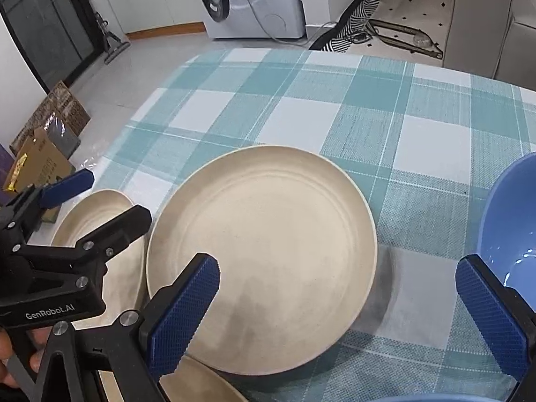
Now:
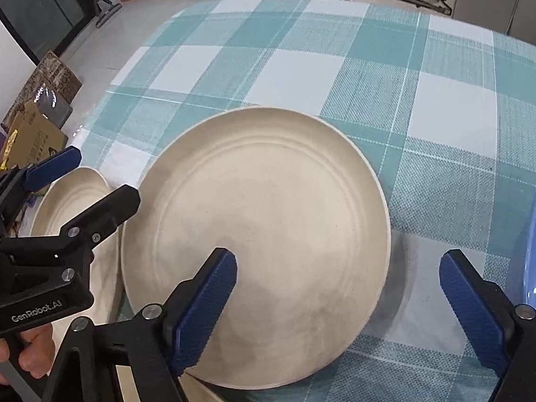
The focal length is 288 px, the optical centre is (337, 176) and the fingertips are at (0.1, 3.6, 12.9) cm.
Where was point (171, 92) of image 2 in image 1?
[189, 131]
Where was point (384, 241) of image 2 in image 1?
[371, 253]
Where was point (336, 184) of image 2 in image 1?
[333, 208]
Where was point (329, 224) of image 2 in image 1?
[325, 240]
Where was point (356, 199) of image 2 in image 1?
[349, 221]
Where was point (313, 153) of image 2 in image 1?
[313, 183]
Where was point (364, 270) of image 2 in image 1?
[354, 277]
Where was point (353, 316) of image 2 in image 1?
[344, 315]
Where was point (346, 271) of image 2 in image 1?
[339, 278]
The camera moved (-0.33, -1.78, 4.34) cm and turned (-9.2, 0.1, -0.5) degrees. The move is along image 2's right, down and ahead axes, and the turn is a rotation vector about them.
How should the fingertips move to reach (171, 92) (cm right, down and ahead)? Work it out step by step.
Match in image 1: (189, 131)
Lens distortion: too large to triangulate
Estimated depth: about 27.3 cm
Right of the camera: about -18.6 cm
Down from the camera: about -9.4 cm
From the fingertips = (right, down, depth) - fingertips = (-18.6, -9.4, 27.3) - (0.1, 3.6, 12.9) = (-18.7, -13.0, 14.4) cm
Between the fingers? no
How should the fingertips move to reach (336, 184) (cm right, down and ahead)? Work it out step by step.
Match in image 1: (333, 208)
Lens distortion: small
With the camera's turn undone = (333, 208) rotated by (9.2, -0.1, 0.5) degrees = (332, 162)
Disparity in y = 162 - 184 = -22 px
Pixels from centre = 162 - 176 = -14 px
Depth = (focal length * move down - pixels from centre * move ahead) / disparity = (288 * (-1.78) - (-14) * 4.34) / (-22) = (-512.64 - (-60.76)) / (-22) = -451.88 / (-22) = 20.5 cm
Right of the camera = (x - centre x) * depth / focal length = (336 - 337) * 20.5 / 288 = -0.1 cm
Down from the camera = (y - centre y) * depth / focal length = (184 - 176) * 20.5 / 288 = 0.6 cm
From the fingertips = (right, down, depth) - fingertips = (-0.1, 0.6, 20.5) - (0.1, 3.6, 12.9) = (-0.2, -3.0, 7.6) cm
Between the fingers? no
